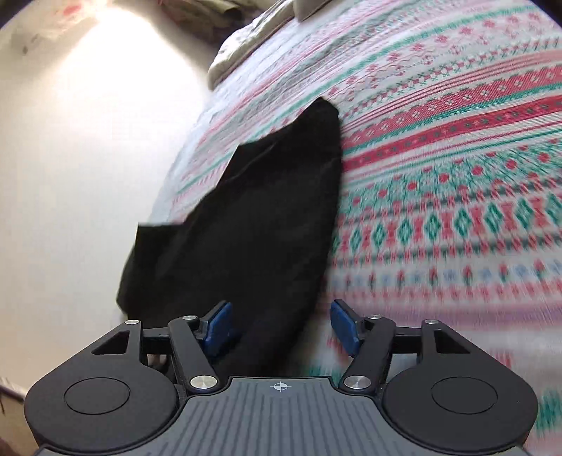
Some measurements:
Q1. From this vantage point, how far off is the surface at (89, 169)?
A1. 1166 mm

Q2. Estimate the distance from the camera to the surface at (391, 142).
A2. 168 mm

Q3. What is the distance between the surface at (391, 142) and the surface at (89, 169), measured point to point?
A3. 1586 mm

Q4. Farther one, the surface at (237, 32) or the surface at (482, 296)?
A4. The surface at (237, 32)

